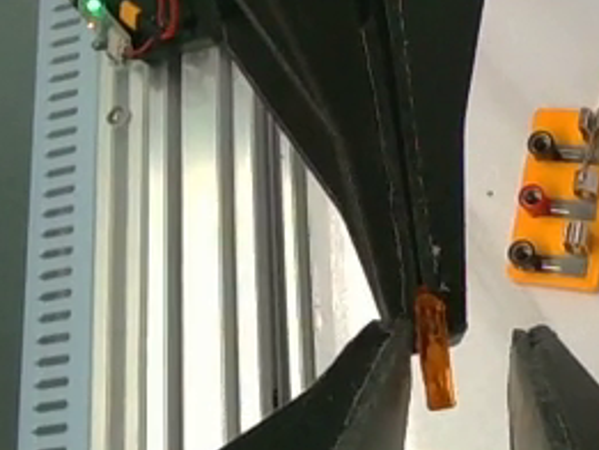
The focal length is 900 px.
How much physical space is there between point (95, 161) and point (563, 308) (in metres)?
0.259

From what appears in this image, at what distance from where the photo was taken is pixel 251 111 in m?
0.459

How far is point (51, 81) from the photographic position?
52.6 centimetres

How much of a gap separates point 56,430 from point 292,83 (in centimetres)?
32.4

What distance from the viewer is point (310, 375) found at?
40.1 cm

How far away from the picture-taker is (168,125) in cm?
47.9

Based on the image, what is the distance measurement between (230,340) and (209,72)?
143 millimetres

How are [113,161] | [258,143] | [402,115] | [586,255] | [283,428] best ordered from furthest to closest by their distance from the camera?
[113,161], [258,143], [586,255], [402,115], [283,428]

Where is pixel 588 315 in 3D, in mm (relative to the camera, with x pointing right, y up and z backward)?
(117, -37, -353)

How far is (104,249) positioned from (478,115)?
7.81 inches

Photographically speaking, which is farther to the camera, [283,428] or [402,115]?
[402,115]

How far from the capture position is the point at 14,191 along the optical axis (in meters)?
0.512

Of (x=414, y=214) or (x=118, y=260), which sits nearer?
(x=414, y=214)

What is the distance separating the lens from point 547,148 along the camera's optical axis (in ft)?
1.182

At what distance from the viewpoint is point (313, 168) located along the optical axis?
17.4 cm

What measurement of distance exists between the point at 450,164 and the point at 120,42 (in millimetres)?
363

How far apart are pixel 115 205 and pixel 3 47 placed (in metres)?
0.138

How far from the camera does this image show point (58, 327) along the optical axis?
470 mm

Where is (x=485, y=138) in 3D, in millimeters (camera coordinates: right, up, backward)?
(83, 39, -398)

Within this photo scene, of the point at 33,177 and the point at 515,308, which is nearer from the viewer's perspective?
the point at 515,308

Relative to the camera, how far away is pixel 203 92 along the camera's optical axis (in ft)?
1.566

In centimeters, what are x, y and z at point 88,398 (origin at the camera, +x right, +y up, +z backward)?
(-9.7, -8.2, -44.9)

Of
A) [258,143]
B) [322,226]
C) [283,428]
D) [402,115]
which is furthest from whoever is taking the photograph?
[258,143]
